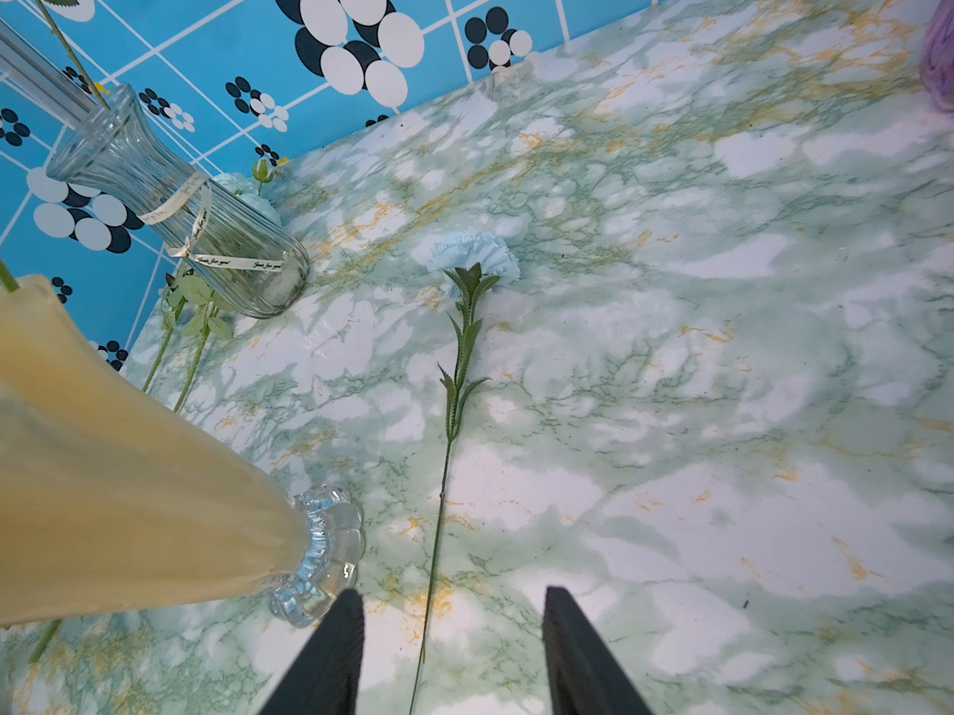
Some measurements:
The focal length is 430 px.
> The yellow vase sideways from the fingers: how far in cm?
From here, 14 cm left.
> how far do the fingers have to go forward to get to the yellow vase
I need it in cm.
Roughly 6 cm ahead of the tips.
